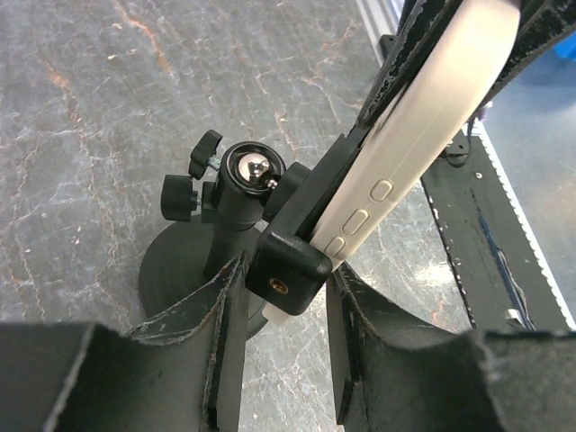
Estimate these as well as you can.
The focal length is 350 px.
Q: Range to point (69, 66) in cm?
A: 34.1
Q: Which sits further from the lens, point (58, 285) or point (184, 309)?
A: point (58, 285)
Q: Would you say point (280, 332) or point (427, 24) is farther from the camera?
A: point (280, 332)
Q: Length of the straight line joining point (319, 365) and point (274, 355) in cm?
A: 3.7
